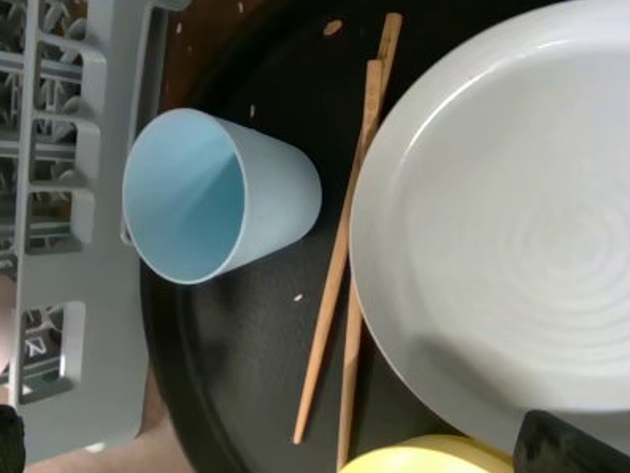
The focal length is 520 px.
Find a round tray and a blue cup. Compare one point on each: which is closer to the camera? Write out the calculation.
Round tray: at (230, 326), depth ≈ 33.1 cm
Blue cup: at (219, 183), depth ≈ 27.4 cm
Compare the depths: 27.4 < 33.1
Closer: blue cup
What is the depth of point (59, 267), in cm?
30.5
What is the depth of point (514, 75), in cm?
21.9
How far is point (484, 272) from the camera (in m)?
0.238
